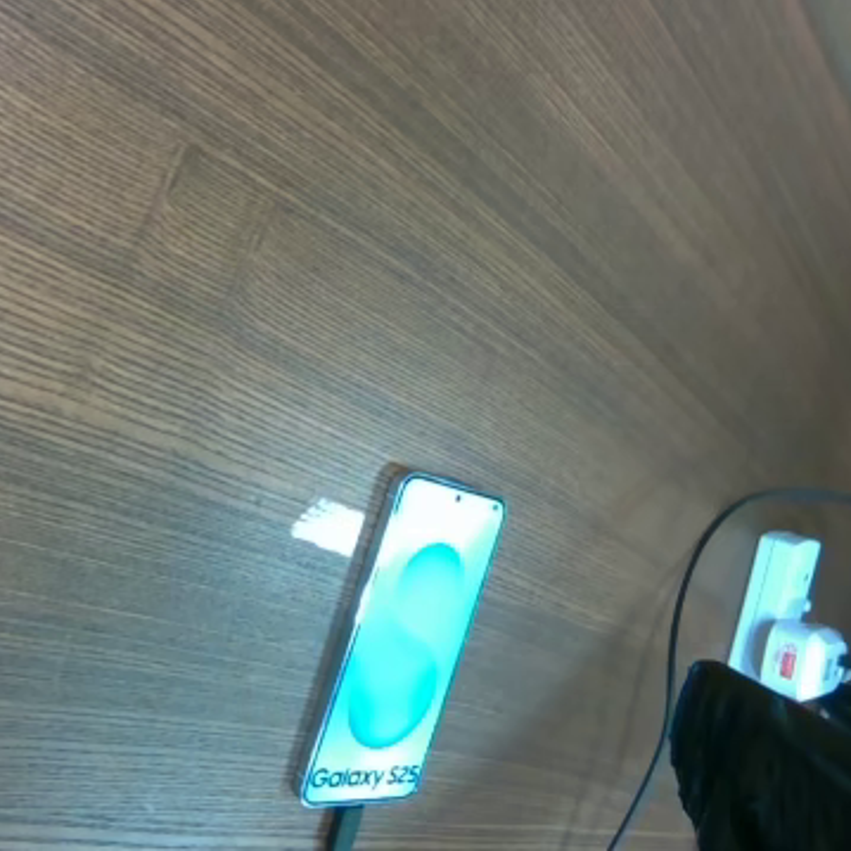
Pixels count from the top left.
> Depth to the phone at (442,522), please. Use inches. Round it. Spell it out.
Thirteen inches
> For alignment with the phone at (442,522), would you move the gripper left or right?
Right
